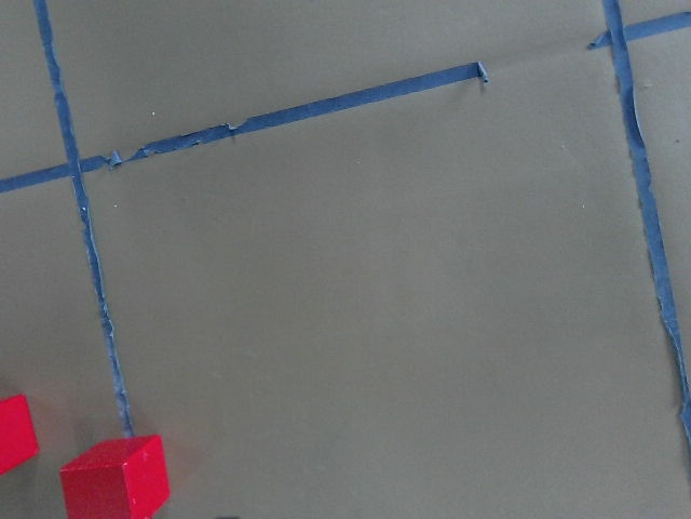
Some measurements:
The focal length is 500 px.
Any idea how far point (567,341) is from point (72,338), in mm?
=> Approximately 364 millimeters.
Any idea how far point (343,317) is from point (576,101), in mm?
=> Approximately 216 millimeters.
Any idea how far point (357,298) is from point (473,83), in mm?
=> Approximately 169 millimeters.
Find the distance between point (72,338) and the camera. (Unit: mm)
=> Approximately 385 millimeters.
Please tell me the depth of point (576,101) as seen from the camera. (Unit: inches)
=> Approximately 13.1 inches.
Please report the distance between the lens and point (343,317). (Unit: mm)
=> Approximately 359 millimeters.
